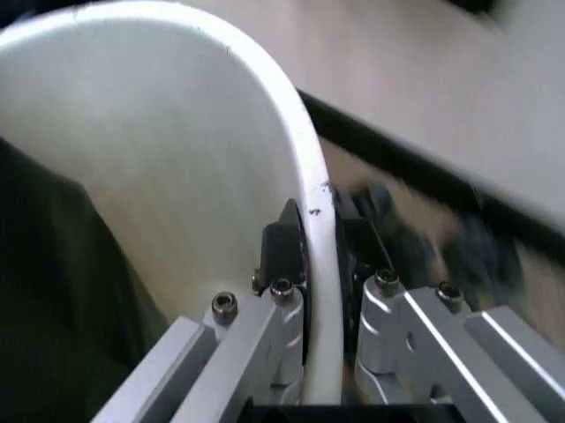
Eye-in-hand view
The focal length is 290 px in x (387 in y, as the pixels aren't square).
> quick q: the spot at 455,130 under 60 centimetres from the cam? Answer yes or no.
yes
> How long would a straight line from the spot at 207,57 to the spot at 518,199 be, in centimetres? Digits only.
37.4
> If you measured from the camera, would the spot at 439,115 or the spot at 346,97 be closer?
spot at 439,115
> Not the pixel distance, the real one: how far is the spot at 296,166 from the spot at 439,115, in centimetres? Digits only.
29.0
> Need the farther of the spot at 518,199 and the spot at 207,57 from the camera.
spot at 518,199
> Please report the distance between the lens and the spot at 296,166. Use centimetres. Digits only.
12.3
